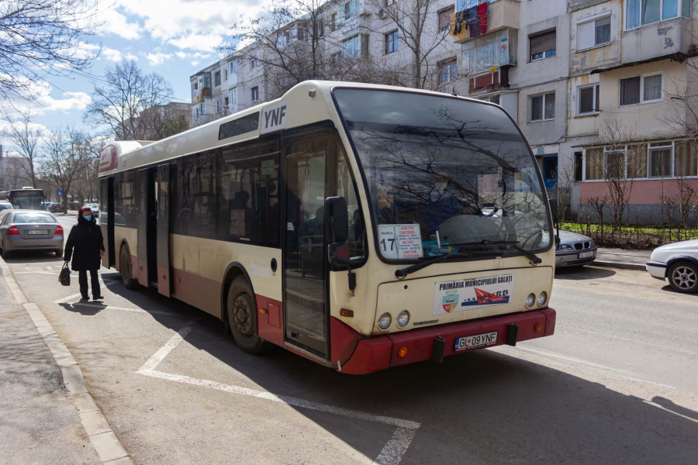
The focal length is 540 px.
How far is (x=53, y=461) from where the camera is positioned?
12.1 feet

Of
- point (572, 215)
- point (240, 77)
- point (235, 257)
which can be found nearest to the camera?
point (235, 257)

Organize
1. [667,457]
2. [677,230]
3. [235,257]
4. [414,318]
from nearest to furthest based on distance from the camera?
[667,457], [414,318], [235,257], [677,230]

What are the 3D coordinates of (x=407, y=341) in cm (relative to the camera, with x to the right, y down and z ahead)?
(48, 89, 443)

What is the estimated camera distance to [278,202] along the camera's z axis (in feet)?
18.2

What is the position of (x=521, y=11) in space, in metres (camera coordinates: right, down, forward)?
(9.45, -12.13, 29.53)

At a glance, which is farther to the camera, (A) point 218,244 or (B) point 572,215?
(B) point 572,215

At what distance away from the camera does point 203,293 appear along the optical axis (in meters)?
7.48

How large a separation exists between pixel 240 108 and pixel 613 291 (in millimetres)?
52008

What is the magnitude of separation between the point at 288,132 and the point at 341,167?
1082 mm

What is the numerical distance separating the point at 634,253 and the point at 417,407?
13.0 meters

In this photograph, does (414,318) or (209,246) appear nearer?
(414,318)

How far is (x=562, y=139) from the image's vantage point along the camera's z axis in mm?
27641

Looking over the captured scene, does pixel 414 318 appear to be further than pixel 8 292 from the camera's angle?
No

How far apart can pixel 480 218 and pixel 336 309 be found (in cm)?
160

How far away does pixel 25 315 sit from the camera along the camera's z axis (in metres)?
8.28

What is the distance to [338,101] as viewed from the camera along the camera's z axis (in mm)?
4750

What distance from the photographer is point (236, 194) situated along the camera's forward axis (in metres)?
6.52

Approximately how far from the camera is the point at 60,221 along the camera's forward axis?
4547 centimetres

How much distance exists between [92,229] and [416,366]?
7218 millimetres

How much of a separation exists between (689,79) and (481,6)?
12.0 m

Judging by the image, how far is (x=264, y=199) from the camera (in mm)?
5867

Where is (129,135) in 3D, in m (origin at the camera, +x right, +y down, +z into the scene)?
(-19.80, -8.76, 48.53)
